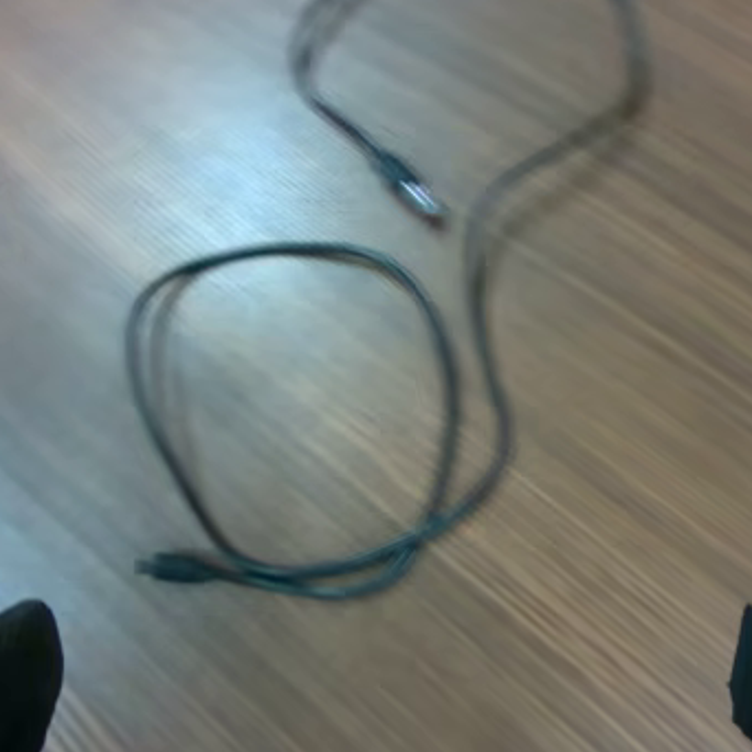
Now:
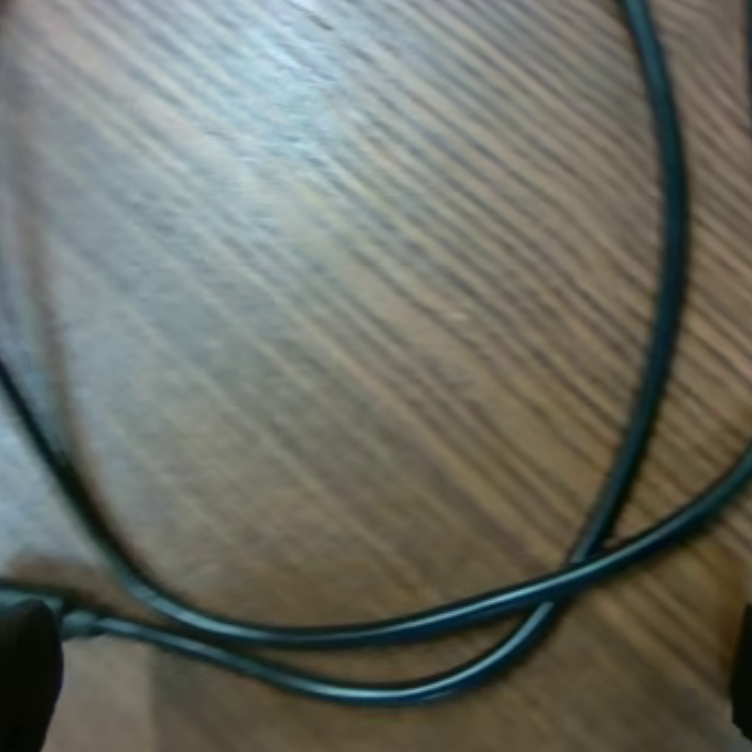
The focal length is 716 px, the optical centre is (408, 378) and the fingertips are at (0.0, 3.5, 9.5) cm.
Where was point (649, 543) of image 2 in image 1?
[448, 518]
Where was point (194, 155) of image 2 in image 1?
[253, 367]
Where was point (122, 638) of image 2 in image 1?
[221, 581]
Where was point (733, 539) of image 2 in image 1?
[484, 517]
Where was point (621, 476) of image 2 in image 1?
[436, 492]
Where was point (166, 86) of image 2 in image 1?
[239, 338]
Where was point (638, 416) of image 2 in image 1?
[442, 467]
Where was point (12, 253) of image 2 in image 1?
[174, 412]
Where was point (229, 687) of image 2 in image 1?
[270, 600]
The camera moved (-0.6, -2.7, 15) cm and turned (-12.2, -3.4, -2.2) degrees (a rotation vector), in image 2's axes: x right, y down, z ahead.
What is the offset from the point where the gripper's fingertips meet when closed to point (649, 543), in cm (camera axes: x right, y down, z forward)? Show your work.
Same point in image 1: (448, 518)
Lens distortion: small
With the camera's turn undone = (448, 518) rotated by (12.2, 3.4, 2.2) degrees = (487, 366)
Shift in y = 366 - 543 = -177 px
Pixels from centre = 366 - 378 = -12 px
Depth = (focal length × move down - pixels from centre × move ahead) / shift = (716 × (-2.7) - (-12) × 15) / (-177) = (-1933.2 - (-180)) / (-177) = -1753.2 / (-177) = 9.9 cm
Right of the camera = (x - centre x) × depth / focal length = (649 - 408) × 9.9 / 716 = 3.3 cm
Down from the camera = (y - centre y) × depth / focal length = (543 - 378) × 9.9 / 716 = 2.3 cm
Offset = (right, down, depth) - fingertips = (3.3, 2.3, 9.9) - (0.0, 3.5, 9.5) = (3.3, -1.2, 0.4) cm
Is that point where the fingertips would close? maybe
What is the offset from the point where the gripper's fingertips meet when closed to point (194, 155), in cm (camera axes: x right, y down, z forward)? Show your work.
Same point in image 1: (253, 367)
Lens distortion: small
With the camera's turn undone = (253, 367) rotated by (12.2, 3.4, 2.2) degrees = (297, 207)
Shift in x = 297 - 194 = 103 px
Pixels from centre = 297 - 408 = -111 px
Depth = (focal length × move right - pixels from centre × move ahead) / shift = (716 × (-0.6) - (-111) × 15) / 103 = (-429.6 - (-1665)) / 103 = 1235.4 / 103 = 12.0 cm
Right of the camera = (x - centre x) × depth / focal length = (194 - 408) × 12.0 / 716 = -3.6 cm
Down from the camera = (y - centre y) × depth / focal length = (155 - 378) × 12.0 / 716 = -3.7 cm
Offset = (right, down, depth) - fingertips = (-3.6, -3.7, 12.0) - (0.0, 3.5, 9.5) = (-3.6, -7.2, 2.5) cm
Is that point where the fingertips would close? no
